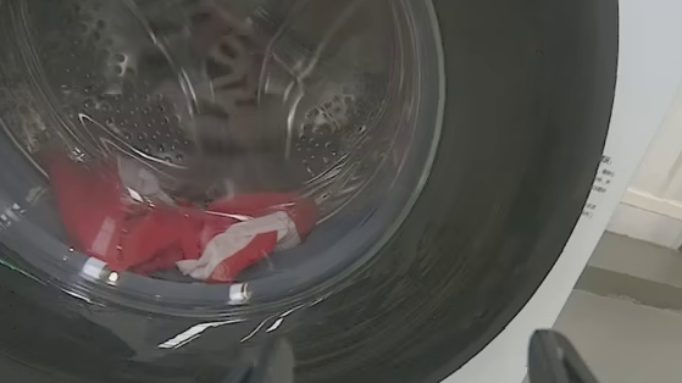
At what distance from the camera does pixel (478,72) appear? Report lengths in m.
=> approx. 0.333m
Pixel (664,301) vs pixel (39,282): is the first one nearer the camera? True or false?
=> false
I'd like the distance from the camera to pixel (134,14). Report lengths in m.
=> approx. 0.410m
